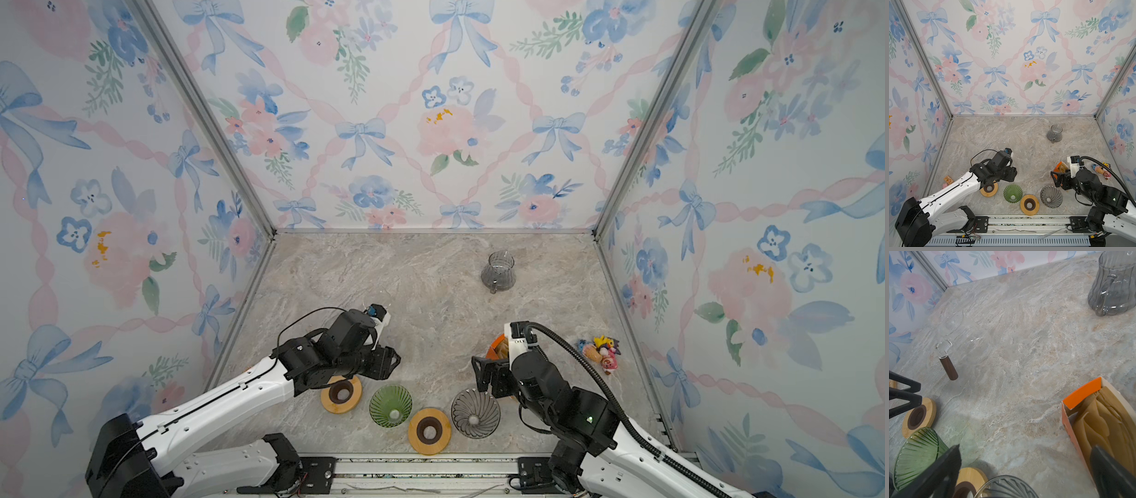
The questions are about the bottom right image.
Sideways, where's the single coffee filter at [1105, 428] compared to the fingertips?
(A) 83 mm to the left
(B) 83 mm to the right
(B) 83 mm to the right
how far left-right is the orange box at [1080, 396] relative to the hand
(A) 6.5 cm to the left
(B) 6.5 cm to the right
(B) 6.5 cm to the right
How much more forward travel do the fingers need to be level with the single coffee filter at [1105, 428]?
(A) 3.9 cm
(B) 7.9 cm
(A) 3.9 cm
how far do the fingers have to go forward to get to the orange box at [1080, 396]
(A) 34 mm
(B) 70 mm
(B) 70 mm
